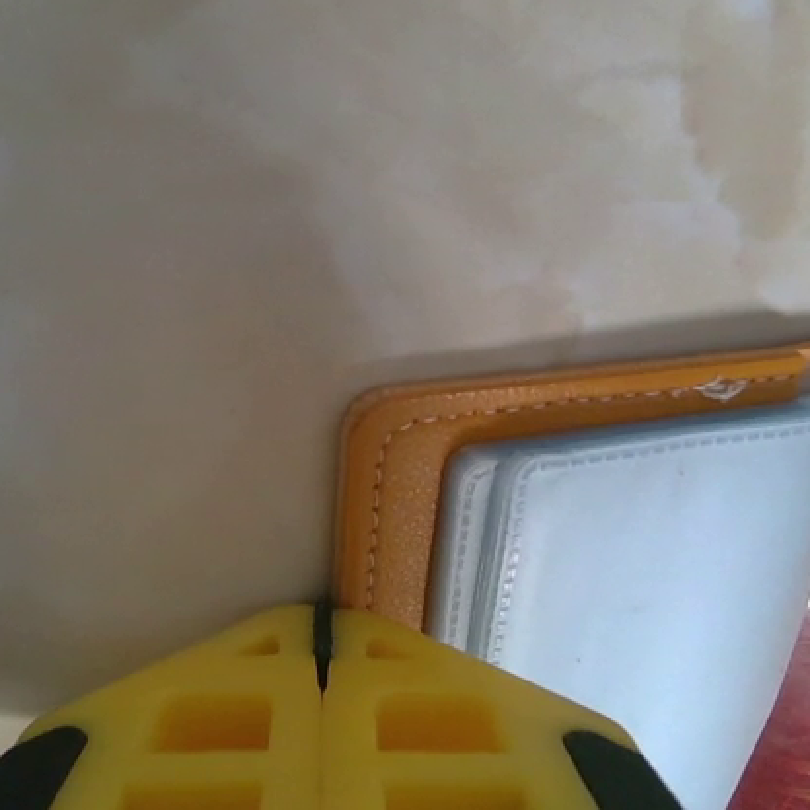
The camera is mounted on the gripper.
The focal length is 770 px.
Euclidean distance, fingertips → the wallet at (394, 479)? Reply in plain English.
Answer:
Distance from the fingertips to the wallet at (394, 479): 1 inch.
